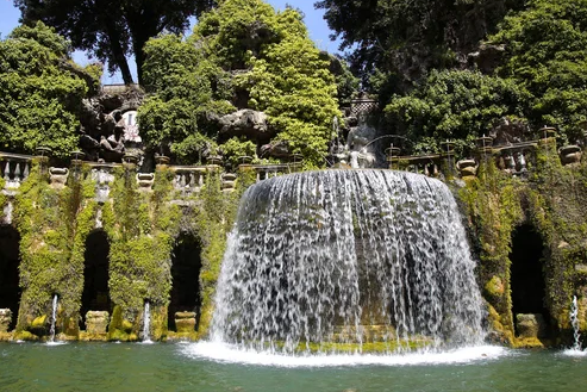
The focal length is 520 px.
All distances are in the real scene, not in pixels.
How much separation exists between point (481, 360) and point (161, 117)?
58.4 ft

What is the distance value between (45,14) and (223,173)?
70.9ft

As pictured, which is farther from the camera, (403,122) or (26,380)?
(403,122)

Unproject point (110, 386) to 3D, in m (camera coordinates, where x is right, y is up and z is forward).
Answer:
(-2.69, -2.80, 7.45)

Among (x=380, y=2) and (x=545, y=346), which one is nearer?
(x=545, y=346)

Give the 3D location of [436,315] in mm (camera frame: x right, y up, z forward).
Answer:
(3286, -2744, 11939)

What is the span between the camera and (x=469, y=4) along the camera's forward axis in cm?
2346

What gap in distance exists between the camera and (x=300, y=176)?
12394 mm

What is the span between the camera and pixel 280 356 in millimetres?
10662

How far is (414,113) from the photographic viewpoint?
22255 millimetres

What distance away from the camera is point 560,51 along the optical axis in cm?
2052

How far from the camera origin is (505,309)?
1279cm

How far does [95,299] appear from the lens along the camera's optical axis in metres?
18.0

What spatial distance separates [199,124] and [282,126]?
386 cm

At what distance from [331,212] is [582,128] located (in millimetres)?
10698

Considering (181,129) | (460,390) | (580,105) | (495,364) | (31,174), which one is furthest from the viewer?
(181,129)

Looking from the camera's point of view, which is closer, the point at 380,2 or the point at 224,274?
the point at 224,274

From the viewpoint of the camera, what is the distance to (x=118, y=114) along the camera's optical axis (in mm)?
27569

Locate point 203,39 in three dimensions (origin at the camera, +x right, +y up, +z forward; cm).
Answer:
(-476, 818, 2730)

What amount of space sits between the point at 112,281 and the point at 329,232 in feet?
22.1

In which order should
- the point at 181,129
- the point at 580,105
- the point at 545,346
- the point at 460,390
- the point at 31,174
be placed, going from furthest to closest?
1. the point at 181,129
2. the point at 580,105
3. the point at 31,174
4. the point at 545,346
5. the point at 460,390

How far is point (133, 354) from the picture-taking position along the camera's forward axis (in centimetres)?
1107

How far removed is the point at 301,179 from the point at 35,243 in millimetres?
7915
